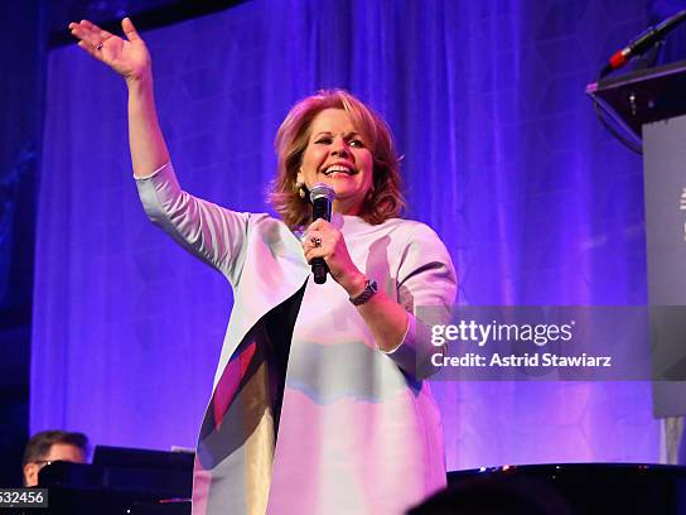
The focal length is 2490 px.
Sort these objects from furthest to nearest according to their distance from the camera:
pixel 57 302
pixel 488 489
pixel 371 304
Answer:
pixel 57 302 > pixel 371 304 > pixel 488 489

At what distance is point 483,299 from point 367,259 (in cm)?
485

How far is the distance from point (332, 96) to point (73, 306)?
682cm

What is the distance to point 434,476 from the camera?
438cm

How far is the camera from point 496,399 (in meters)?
9.45

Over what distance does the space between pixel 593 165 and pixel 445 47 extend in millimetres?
925

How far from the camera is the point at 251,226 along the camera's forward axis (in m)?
4.86

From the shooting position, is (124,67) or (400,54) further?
(400,54)

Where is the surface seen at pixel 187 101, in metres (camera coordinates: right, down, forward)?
(-0.73, -0.73, 11.61)

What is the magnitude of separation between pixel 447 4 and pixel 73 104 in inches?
110

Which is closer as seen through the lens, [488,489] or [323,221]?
[488,489]

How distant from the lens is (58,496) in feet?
23.7

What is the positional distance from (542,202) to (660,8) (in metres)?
0.89

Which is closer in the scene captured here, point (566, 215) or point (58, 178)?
point (566, 215)

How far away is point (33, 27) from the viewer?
1237 centimetres

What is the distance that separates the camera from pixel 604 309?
7.65 meters

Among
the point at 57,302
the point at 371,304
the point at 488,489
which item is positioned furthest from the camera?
the point at 57,302

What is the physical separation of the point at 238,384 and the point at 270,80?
21.4 ft

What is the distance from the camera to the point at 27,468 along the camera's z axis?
32.2 ft

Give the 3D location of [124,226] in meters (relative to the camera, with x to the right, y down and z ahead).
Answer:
(-1.03, -0.15, 11.73)

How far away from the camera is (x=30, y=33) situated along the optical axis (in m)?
12.4

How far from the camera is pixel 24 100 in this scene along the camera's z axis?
1234cm

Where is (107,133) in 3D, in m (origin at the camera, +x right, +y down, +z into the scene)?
(-1.13, -0.60, 11.95)
